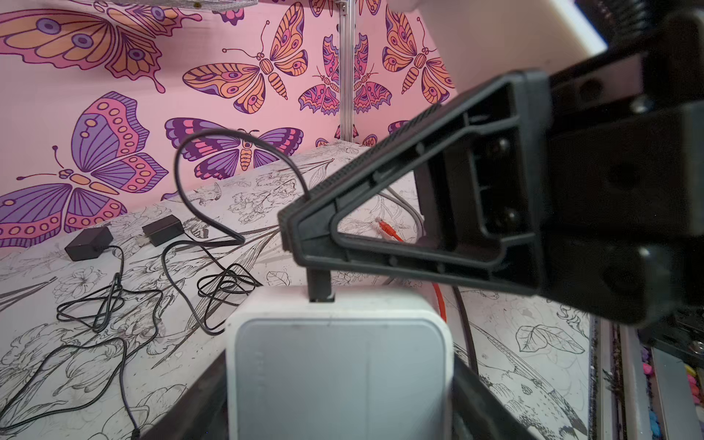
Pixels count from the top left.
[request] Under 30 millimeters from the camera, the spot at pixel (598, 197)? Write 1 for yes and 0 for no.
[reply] 0
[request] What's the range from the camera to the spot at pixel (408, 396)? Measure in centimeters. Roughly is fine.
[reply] About 7 centimeters.
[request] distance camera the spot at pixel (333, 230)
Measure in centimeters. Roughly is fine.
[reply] About 8 centimeters.
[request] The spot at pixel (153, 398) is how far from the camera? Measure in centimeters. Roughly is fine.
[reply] About 23 centimeters.
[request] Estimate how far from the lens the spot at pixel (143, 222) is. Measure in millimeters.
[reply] About 469 millimeters.
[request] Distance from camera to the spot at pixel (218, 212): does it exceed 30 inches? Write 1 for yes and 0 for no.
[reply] 0
